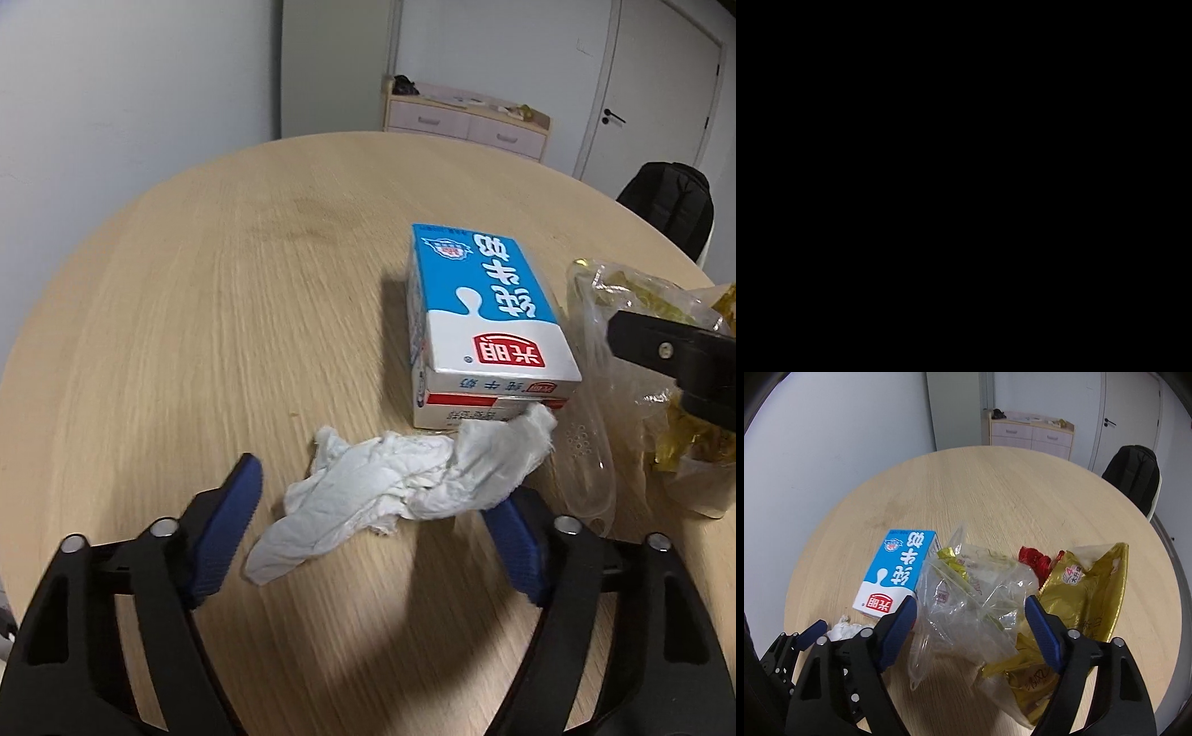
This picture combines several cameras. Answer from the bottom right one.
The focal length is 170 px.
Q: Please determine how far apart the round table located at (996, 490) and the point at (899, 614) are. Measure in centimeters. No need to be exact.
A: 29
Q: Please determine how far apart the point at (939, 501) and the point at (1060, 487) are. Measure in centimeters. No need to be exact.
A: 25
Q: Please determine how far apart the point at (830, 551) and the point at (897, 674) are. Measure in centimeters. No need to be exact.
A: 26
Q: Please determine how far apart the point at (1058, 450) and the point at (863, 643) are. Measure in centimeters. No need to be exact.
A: 175
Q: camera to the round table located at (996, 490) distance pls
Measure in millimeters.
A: 311
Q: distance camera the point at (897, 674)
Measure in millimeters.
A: 127
